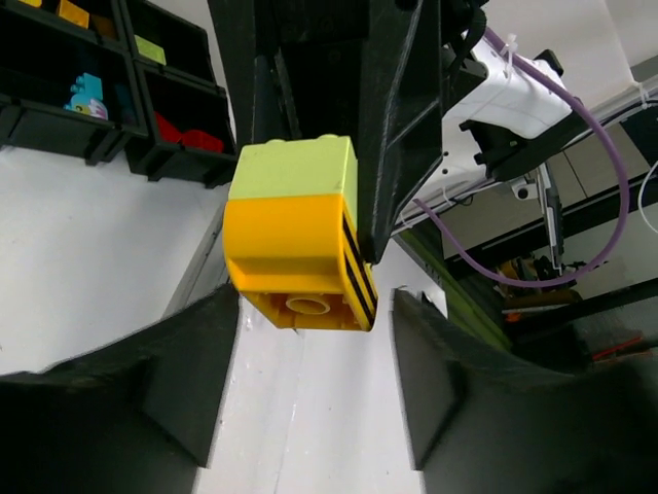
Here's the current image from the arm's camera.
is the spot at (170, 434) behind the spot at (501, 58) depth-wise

No

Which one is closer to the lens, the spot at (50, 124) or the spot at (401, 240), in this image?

The spot at (50, 124) is in front.

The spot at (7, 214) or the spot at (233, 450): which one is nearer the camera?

The spot at (7, 214) is nearer.

